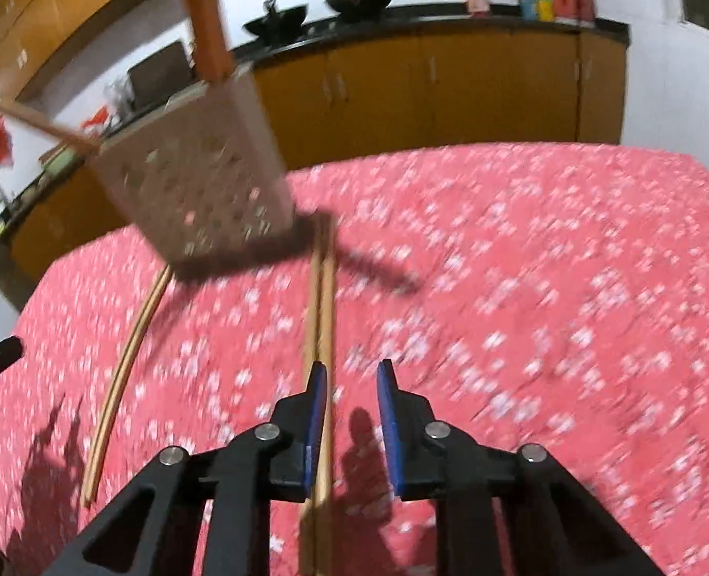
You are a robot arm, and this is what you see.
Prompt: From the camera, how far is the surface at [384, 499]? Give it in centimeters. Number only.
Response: 11.9

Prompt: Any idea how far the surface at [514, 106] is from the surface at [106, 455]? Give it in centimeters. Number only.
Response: 163.9

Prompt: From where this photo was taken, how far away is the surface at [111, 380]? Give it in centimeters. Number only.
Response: 19.2

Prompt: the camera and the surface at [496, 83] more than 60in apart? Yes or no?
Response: No.

